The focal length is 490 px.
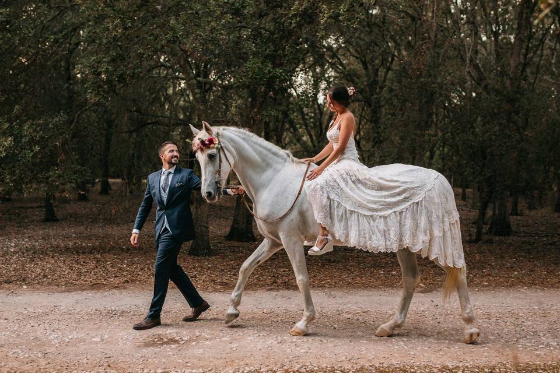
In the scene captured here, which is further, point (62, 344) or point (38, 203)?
point (38, 203)

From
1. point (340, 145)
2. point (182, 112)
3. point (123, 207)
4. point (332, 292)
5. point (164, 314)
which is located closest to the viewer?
point (340, 145)

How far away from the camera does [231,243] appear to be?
14.2 meters

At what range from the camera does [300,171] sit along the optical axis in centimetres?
619

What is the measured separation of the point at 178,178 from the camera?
632 cm

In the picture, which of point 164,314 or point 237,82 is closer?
point 164,314

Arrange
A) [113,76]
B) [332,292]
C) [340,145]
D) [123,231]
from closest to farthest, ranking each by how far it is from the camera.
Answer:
[340,145] → [332,292] → [113,76] → [123,231]

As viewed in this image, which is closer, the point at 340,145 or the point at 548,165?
the point at 340,145

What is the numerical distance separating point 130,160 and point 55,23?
421 centimetres

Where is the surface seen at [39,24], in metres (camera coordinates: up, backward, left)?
(4.10, -12.48, 6.08)

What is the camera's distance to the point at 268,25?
33.7 ft

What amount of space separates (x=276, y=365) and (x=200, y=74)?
353 inches

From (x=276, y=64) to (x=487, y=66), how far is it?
9.49 meters

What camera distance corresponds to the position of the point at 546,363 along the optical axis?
4.97 meters

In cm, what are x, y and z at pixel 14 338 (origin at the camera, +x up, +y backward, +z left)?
(-177, -577, 310)

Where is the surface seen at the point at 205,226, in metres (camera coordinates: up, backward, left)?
(-0.99, -12.22, 1.84)

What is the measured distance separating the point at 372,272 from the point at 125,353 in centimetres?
658

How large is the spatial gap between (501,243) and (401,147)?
5.00 meters

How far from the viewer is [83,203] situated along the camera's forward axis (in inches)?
1000

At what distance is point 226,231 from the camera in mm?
17016

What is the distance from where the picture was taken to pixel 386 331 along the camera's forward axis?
5906 millimetres

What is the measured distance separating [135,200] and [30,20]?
5.14m

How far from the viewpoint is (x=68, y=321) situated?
6516 millimetres
